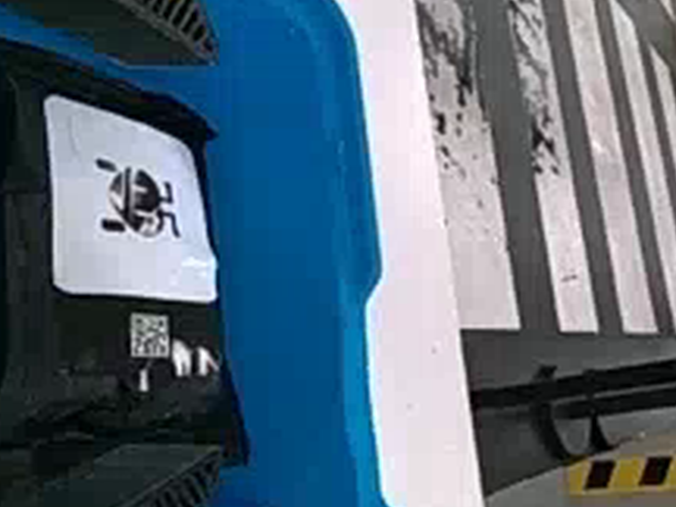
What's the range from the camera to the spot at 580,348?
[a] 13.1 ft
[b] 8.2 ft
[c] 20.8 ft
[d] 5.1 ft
[b] 8.2 ft
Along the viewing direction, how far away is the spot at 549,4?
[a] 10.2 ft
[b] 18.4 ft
[a] 10.2 ft
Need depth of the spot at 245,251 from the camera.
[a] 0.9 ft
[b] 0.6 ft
[a] 0.9 ft
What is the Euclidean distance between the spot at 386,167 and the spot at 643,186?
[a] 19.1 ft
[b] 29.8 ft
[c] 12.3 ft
[c] 12.3 ft
